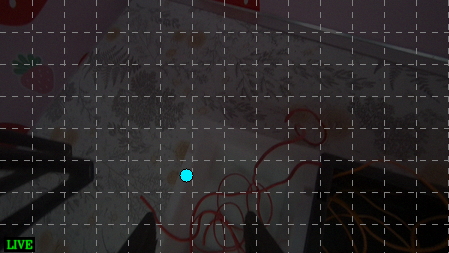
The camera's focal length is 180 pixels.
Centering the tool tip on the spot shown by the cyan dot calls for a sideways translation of 1.2 cm left.
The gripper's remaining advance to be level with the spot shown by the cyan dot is 8.8 cm.
